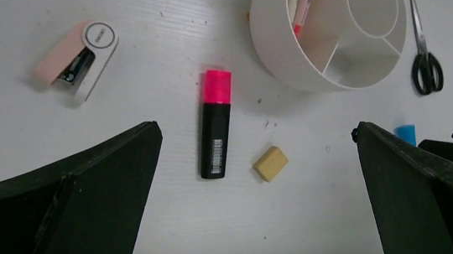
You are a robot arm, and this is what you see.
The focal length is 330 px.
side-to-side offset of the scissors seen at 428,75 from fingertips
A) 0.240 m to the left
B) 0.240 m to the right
B

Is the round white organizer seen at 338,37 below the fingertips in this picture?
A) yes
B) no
B

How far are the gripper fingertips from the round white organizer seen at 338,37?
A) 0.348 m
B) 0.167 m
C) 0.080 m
B

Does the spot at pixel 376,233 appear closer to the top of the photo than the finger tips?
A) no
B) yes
A

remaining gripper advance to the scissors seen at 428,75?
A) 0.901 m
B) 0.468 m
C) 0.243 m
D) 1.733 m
C

